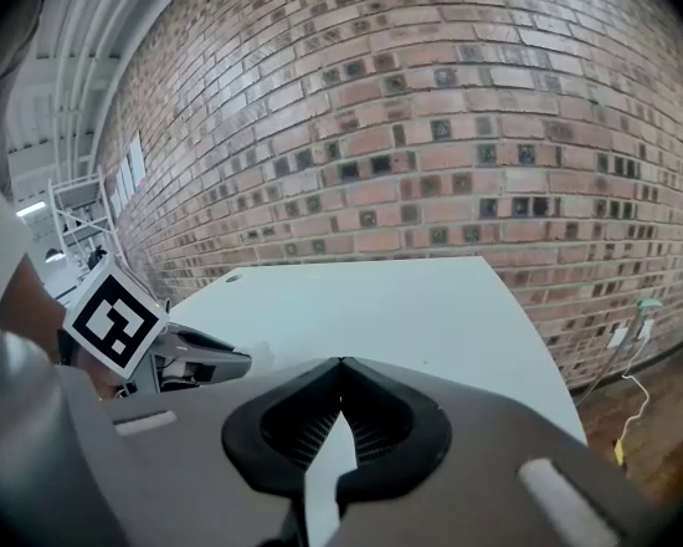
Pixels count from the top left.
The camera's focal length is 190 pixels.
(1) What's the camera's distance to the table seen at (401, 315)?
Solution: Roughly 27.0 cm.
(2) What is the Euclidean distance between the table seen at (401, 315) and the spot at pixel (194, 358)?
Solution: ~26.3 cm
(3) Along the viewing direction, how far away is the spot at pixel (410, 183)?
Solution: It's about 38.1 cm away.
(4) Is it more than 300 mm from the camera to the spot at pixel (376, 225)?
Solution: yes
